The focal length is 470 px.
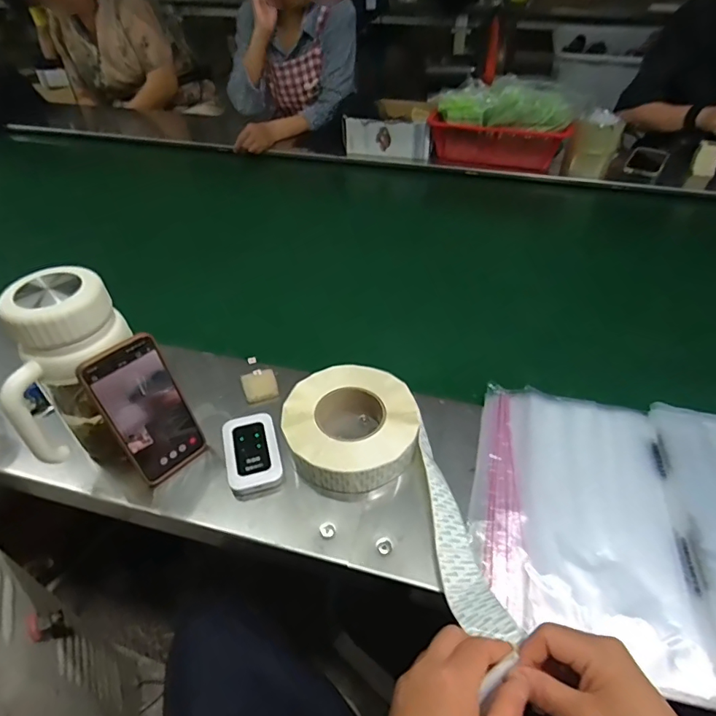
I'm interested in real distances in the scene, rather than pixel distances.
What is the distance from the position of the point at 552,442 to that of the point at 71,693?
0.755 metres

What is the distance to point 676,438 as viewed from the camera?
0.534 metres

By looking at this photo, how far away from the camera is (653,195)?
3.605ft

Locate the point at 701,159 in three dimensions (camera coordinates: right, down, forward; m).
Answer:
(0.837, -0.485, 1.141)

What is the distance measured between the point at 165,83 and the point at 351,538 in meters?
1.655

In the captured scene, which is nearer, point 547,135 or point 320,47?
point 547,135

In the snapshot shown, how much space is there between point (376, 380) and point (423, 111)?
3.422ft

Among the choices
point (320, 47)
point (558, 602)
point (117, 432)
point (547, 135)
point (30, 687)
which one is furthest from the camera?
point (320, 47)

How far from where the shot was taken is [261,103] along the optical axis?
1373 millimetres

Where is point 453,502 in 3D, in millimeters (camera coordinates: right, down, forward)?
(99, 150, 485)

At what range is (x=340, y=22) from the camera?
1.284 meters

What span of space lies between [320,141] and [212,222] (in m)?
0.400

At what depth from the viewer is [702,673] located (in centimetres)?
37.7

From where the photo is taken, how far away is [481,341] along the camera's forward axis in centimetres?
150.8

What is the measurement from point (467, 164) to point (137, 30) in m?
1.112

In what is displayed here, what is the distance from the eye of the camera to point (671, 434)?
0.538 meters

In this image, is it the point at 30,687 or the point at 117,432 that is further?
the point at 30,687

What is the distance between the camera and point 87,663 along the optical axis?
0.755 meters

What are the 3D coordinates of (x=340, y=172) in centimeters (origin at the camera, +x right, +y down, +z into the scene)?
(-4.5, -48.5, 122.4)

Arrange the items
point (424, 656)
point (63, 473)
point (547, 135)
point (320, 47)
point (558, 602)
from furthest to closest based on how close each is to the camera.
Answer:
point (320, 47) > point (547, 135) > point (63, 473) > point (558, 602) > point (424, 656)

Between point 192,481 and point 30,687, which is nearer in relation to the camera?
point 192,481

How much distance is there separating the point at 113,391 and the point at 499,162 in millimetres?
1065

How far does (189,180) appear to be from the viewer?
1313 mm
